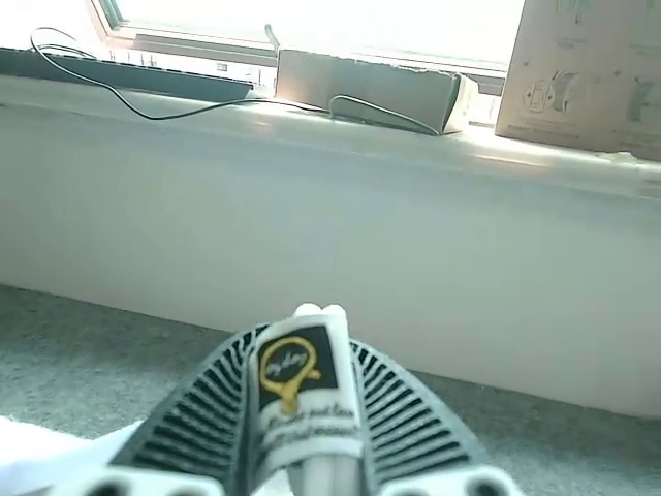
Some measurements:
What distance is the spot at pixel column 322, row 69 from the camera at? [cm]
About 46.8 centimetres.
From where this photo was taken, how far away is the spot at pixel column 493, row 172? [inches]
17.3 inches.
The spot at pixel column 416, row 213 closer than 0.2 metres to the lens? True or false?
False.
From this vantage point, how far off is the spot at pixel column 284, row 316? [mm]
Estimated at 541 millimetres.
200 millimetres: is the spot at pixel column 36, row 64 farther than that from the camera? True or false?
True.
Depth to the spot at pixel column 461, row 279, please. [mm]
It's roughly 497 millimetres from the lens.
